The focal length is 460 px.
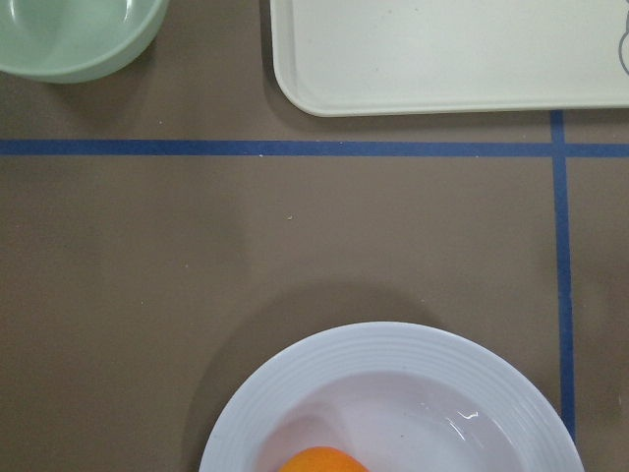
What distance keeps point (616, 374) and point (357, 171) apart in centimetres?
23.2

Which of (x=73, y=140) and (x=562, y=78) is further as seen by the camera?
(x=562, y=78)

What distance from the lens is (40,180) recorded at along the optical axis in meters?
0.292

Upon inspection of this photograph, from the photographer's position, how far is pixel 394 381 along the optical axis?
28.1 cm

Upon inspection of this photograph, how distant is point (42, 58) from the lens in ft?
0.929

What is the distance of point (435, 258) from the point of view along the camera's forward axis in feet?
1.025

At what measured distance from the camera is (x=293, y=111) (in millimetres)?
307

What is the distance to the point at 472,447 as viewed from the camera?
0.300 meters

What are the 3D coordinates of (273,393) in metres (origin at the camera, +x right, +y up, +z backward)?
(-0.024, -0.092, -0.268)

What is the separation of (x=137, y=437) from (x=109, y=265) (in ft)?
0.363

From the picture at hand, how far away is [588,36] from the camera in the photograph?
327 millimetres

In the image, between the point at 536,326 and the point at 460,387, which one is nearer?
the point at 460,387

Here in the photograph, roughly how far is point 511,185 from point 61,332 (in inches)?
12.41

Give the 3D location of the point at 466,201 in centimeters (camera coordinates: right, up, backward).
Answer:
(10.5, 2.6, -31.6)

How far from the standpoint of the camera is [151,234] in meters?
0.297

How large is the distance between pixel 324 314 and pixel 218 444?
3.99 inches

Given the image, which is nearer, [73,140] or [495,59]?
[73,140]

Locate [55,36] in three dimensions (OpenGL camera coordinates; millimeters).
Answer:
(-164, 127, -288)

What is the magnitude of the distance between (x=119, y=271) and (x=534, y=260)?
28.0cm

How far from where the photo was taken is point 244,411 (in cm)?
26.7

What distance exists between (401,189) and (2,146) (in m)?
0.261
